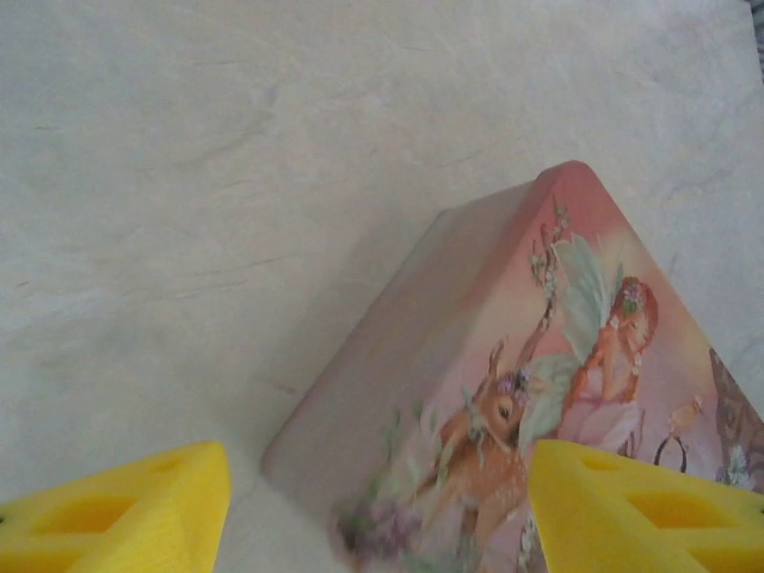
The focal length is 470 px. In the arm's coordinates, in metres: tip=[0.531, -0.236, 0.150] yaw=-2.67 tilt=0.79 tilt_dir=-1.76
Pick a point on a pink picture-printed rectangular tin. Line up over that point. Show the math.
Pink picture-printed rectangular tin: at (529, 322)
Going straight down, the gripper lands at: (224, 408)
Gap right in the image ~ 0.087 m
Gap up in the image ~ 0.033 m
Image right, in the arm's axes = (cos(yaw), sin(yaw)) = (cos(-2.67), sin(-2.67)) = (-0.891, -0.454)
Image up, in the arm's axes = (-sin(yaw), cos(yaw)) = (0.454, -0.891)
Move = gap right * image right + gap up * image up = 0.087 * (-0.891, -0.454) + 0.033 * (0.454, -0.891) = (-0.063, -0.069) m
Goal = tip + move = (0.531, -0.236) + (-0.063, -0.069) = (0.468, -0.305) m
Distance to move = sqrt((-0.063)**2 + (-0.069)**2) = 0.093 m
Lined up already (within 0.02 m)? 0.093 >= 0.02, so no
